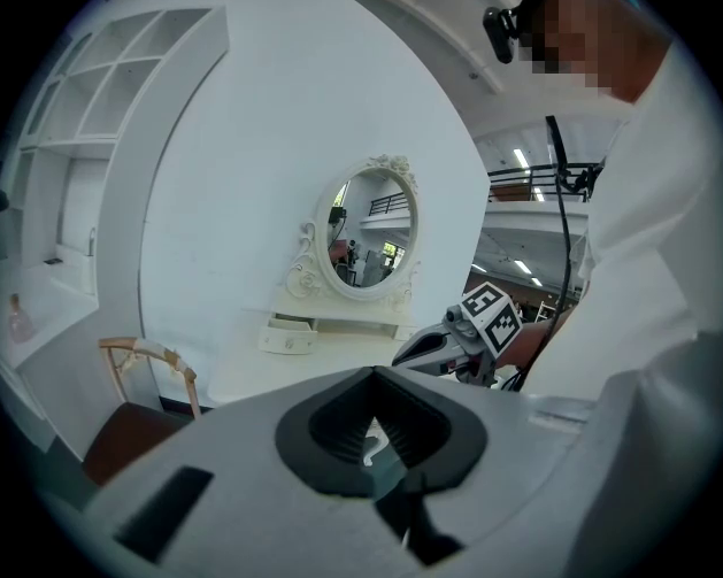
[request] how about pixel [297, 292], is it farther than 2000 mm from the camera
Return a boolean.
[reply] false
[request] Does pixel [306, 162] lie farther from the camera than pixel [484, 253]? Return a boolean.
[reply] false
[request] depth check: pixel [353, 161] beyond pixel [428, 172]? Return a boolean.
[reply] false
